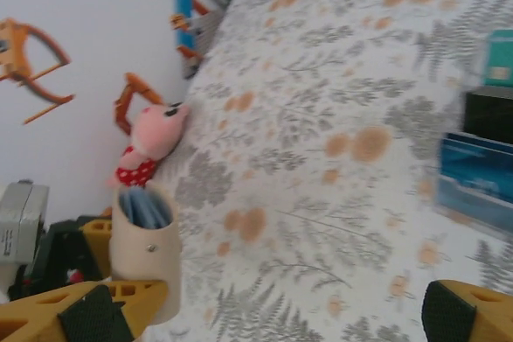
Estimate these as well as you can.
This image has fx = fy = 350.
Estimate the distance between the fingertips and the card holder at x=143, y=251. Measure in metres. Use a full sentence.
The gap from the gripper tips to the card holder at x=143, y=251 is around 0.179 m.
